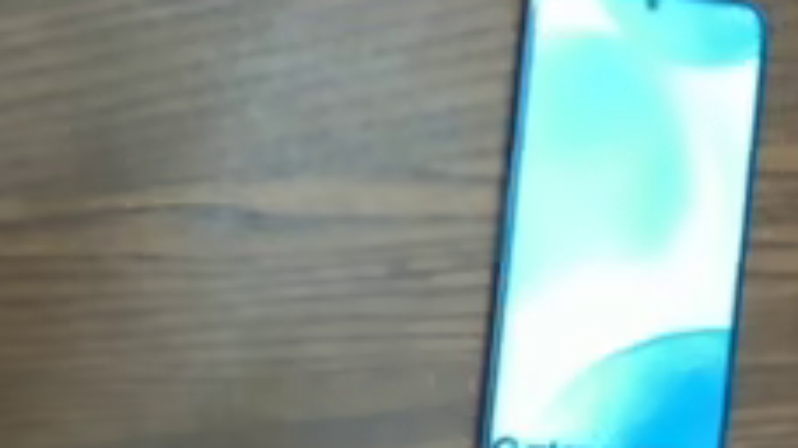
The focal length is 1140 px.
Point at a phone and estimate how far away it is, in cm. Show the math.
Pixel: (645, 57)
Endpoints: (501, 231), (745, 256)
Size in the image = sqrt((745 - 501)**2 + (256 - 231)**2) = 245 px
True size ~ 7.6 cm
Depth = focal length * true size / size in the image = 1140 * 7.6 / 245 = 35.4 cm
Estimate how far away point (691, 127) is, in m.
0.345
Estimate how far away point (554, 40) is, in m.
0.341
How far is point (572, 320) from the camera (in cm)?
34.2
